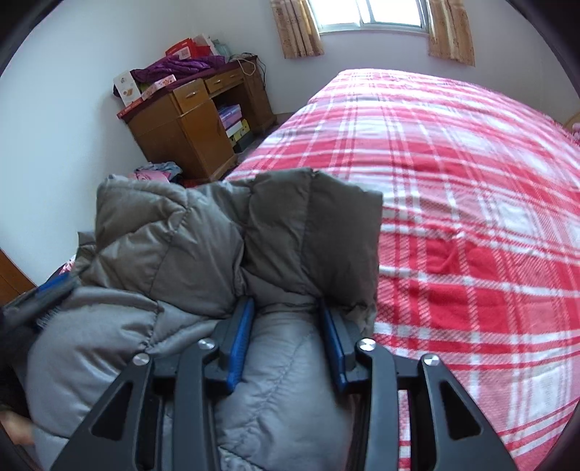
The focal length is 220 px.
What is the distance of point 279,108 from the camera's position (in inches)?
76.67

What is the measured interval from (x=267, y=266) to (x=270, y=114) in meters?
2.242

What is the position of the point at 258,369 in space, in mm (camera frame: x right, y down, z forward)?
(-11, 54, 91)

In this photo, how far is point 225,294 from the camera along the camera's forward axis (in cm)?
12.2

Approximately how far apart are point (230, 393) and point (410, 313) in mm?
105

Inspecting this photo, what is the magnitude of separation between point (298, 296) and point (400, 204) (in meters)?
0.122

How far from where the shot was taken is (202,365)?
0.072m

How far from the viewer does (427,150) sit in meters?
0.201

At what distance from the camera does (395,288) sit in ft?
0.418

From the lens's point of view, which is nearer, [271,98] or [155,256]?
[155,256]

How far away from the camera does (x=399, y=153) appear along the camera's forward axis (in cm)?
20.9

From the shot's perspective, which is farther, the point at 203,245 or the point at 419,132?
the point at 419,132

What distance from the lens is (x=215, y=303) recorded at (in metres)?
0.121

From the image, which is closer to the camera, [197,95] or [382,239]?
[382,239]

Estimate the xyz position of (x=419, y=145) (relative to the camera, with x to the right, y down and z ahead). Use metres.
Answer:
(0.162, -0.124, 0.209)

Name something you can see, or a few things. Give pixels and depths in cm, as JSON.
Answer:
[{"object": "jacket", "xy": [203, 246], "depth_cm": 12.0}, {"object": "plaid cover", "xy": [471, 217], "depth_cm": 13.9}]

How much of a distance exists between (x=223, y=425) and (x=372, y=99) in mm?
525

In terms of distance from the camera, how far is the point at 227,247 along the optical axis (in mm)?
124
